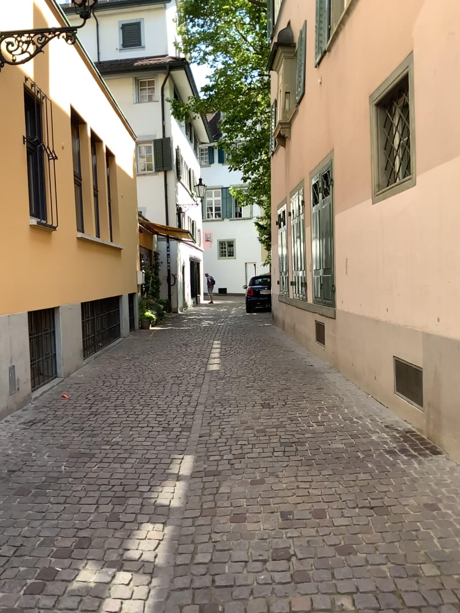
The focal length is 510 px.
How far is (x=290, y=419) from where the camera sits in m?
4.89

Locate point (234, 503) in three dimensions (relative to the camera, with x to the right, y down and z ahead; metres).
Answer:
(0.02, 1.26, 3.22)

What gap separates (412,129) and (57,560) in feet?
13.1

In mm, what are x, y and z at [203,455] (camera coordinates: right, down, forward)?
(-218, 1203, 4070)

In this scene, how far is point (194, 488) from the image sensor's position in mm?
3463

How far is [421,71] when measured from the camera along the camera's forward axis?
4.00 meters

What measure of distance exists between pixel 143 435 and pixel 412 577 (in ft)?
8.92

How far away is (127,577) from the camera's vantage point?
250cm

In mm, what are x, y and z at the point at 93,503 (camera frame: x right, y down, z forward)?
(-882, 1272, 3264)

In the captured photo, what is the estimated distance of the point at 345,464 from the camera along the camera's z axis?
3725 millimetres

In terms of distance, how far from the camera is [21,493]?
340 centimetres

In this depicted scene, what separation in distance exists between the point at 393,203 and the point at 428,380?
5.48 ft

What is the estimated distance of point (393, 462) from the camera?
371cm

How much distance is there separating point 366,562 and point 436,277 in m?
2.29

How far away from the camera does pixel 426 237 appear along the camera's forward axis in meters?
4.11

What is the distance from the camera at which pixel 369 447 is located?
13.2 feet

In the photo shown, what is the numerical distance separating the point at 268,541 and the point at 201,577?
442 mm
